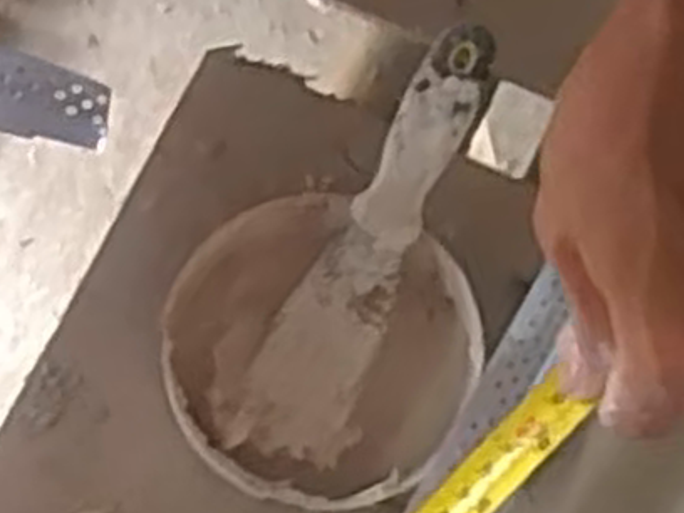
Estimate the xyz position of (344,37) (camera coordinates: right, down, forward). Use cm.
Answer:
(0.2, -36.7, 216.9)

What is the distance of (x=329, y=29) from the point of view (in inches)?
85.76

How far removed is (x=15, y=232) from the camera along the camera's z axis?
2.014 m

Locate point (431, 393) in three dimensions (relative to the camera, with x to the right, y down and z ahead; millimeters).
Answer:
(41, 65, 626)

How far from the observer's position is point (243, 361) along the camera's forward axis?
1.985 feet

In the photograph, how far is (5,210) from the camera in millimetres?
2013

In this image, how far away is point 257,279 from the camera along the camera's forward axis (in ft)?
2.063

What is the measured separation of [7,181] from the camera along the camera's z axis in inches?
79.77

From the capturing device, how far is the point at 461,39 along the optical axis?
61.3cm

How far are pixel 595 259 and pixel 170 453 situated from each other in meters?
0.319

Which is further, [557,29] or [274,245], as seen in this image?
[557,29]

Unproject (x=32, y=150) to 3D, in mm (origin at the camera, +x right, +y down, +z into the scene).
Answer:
(-507, -176, 2051)

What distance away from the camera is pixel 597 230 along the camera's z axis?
342mm

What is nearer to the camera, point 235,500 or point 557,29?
point 235,500

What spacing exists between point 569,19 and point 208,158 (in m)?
0.215

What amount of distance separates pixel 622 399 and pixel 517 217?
0.360 metres

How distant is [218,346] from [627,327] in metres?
0.297

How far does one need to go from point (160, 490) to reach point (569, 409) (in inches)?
10.50

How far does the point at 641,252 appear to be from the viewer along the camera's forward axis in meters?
0.334

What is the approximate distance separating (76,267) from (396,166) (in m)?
1.514
